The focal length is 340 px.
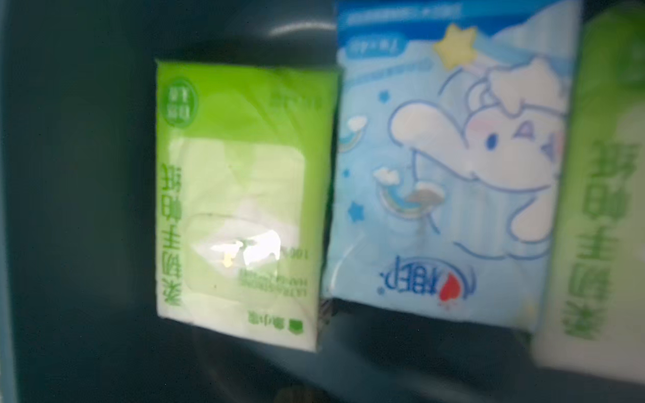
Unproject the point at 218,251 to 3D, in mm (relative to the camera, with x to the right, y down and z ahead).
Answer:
(-29, 13, 92)

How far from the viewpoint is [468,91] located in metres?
0.078

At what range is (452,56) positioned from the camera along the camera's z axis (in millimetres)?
79

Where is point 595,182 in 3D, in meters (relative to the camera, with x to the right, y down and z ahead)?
(0.056, -0.003, 0.075)

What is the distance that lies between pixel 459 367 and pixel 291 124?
0.094 m

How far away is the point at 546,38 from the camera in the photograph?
76 mm

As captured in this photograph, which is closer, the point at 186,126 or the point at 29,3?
the point at 29,3

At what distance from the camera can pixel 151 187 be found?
10.3 cm

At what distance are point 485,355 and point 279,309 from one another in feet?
0.235

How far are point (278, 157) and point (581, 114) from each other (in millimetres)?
66

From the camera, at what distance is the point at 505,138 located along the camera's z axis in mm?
77

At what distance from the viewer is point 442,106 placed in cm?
7.9

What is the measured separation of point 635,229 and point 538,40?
41 millimetres

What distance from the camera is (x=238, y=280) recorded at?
92 mm

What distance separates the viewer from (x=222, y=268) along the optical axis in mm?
92

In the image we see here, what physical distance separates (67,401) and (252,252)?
0.060m

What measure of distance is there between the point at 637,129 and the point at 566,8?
0.088 feet

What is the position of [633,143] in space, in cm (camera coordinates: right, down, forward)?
(6.2, -1.1, 7.3)

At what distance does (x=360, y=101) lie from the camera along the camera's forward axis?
83 mm
